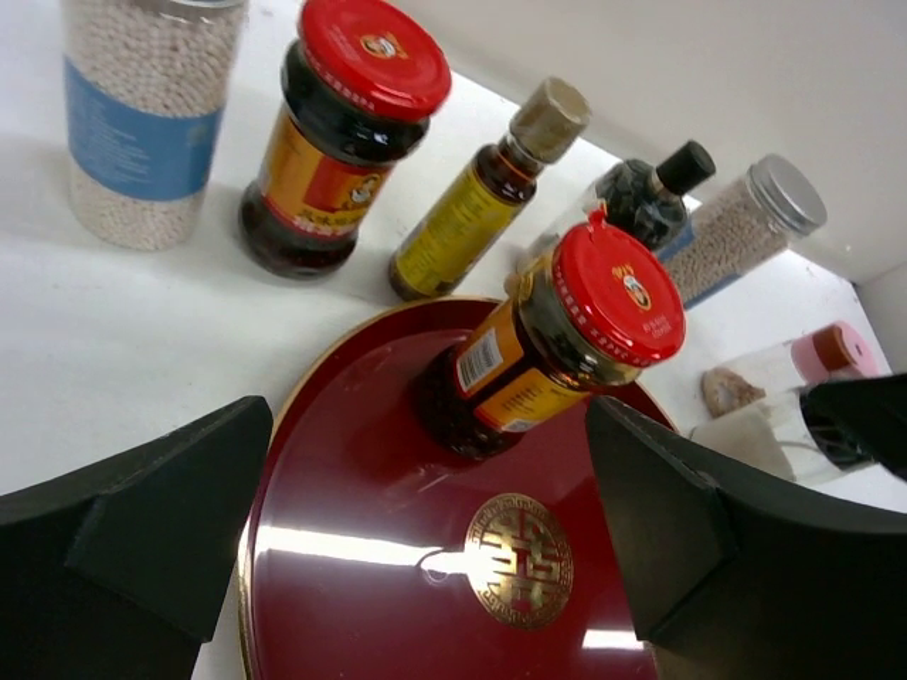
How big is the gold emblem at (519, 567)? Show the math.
Physical size ≈ 6.9 cm
Edges: (510, 493), (527, 627)
Size in pixels = sqrt((527 - 510)^2 + (627 - 493)^2) = 135 px
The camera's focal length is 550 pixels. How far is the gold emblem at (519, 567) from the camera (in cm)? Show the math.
Distance = focal length * physical size / size in pixels = 550 * 6.9 / 135 = 28.1 cm
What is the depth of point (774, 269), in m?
0.65
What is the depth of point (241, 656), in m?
0.22
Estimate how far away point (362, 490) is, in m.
0.27
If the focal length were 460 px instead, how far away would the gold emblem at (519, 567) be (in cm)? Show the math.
Distance = focal length * physical size / size in pixels = 460 * 6.9 / 135 = 23.5 cm
